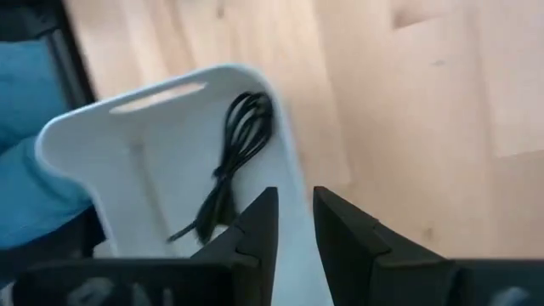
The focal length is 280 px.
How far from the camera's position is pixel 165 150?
221 millimetres

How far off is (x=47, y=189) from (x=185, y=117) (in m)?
0.386

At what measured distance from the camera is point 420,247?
0.062 m

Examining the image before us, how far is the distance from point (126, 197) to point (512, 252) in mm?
279

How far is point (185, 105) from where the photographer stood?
0.198 metres

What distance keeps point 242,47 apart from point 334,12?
68mm

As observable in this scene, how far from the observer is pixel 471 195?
0.190m

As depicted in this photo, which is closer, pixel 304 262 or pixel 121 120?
pixel 121 120

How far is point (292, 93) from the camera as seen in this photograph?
19.9 centimetres

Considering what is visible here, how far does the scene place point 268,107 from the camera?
197 mm

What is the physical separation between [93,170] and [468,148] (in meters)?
0.251

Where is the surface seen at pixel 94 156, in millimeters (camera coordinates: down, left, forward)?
(2, 116, 180)

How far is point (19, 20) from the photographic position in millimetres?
214

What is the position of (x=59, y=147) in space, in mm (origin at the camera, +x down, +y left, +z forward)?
(-3, 119, 154)

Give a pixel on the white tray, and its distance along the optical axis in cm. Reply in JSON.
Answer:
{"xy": [144, 153], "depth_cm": 22.3}

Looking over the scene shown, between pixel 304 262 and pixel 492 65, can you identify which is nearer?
pixel 492 65

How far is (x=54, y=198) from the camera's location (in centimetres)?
44.7
